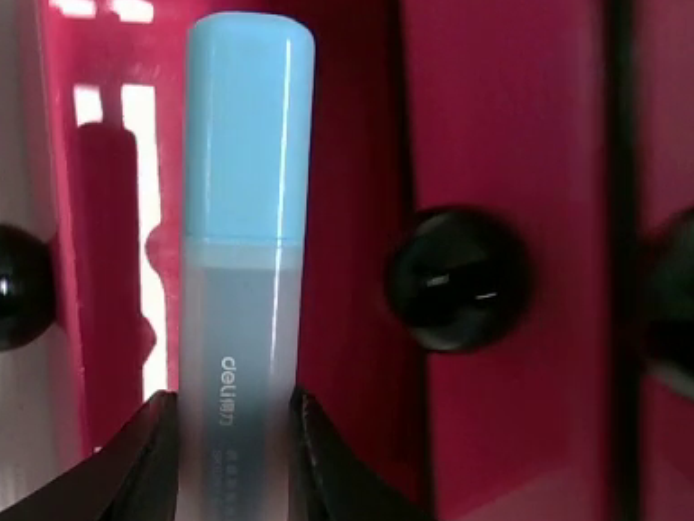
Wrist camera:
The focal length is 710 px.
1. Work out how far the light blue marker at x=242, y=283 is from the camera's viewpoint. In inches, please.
approximately 4.9 in
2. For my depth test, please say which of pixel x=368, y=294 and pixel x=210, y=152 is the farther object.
pixel x=368, y=294
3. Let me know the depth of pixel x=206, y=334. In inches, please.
approximately 4.9 in
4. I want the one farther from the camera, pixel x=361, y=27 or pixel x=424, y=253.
pixel x=361, y=27
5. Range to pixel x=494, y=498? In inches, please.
approximately 6.2 in
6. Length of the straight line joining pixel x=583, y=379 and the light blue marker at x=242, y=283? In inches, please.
approximately 2.5 in
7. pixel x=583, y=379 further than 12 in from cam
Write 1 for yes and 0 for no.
0
